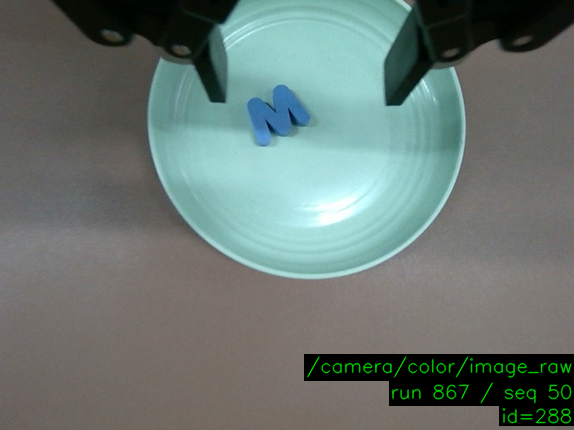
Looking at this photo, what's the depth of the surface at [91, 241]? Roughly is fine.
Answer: 23 cm
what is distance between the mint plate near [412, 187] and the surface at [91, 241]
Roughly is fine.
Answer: 22 cm
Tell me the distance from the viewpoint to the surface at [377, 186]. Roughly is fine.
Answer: 24 cm
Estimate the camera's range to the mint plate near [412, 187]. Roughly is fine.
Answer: 23 cm
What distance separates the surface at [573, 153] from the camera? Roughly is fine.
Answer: 25 cm
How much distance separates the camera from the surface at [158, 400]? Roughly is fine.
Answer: 23 cm
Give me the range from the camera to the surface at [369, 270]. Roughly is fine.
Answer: 24 cm
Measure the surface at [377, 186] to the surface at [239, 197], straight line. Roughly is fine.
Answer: 9 cm
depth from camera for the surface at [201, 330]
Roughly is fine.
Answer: 23 cm
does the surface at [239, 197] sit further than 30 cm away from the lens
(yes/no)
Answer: No
